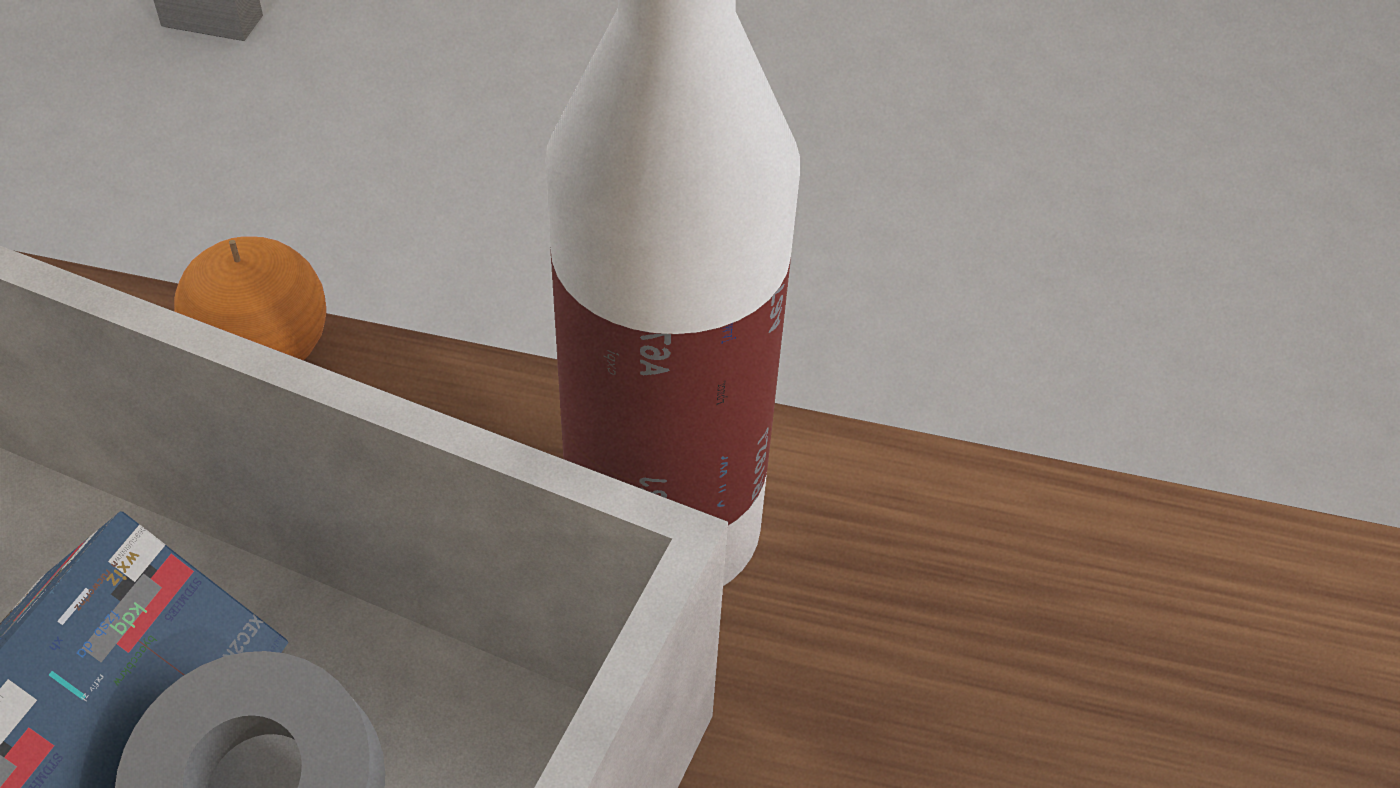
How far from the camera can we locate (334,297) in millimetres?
1935

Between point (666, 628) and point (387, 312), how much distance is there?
1.57 meters

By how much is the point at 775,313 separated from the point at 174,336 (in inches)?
7.62

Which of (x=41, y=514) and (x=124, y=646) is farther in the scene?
(x=41, y=514)

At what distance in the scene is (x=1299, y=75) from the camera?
7.575ft

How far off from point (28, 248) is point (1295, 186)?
177.2cm

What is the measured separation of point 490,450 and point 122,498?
8.11 inches

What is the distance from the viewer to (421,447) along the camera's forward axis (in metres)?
0.45

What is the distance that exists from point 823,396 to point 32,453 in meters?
1.34

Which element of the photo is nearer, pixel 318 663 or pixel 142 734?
pixel 142 734

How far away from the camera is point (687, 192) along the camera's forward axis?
408 millimetres

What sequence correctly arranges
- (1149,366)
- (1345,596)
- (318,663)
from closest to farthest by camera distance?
1. (318,663)
2. (1345,596)
3. (1149,366)

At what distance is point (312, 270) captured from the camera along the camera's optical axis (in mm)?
609

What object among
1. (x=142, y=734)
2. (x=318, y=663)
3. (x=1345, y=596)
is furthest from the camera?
(x=1345, y=596)

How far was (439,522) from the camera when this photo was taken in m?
0.48

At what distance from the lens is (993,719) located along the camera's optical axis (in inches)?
20.87

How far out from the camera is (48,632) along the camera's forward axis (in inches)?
16.26

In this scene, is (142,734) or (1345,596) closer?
(142,734)

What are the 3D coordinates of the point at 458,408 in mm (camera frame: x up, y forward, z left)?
(-6, 615, 101)

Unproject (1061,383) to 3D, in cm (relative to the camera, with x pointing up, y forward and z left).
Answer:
(1.3, 187.9, -46.0)

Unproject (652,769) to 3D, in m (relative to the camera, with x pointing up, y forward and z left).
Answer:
(-0.116, 0.455, 0.015)

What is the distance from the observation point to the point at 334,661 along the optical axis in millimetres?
533
